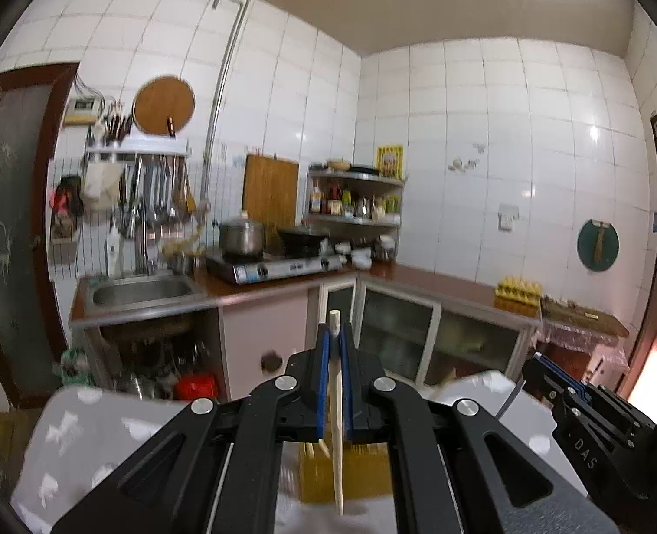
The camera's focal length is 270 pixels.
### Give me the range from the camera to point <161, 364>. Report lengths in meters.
1.05

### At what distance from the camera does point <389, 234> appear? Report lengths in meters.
2.11

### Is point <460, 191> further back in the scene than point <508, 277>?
yes

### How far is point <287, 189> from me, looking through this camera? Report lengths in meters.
1.81

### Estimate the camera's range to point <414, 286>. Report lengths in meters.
1.44

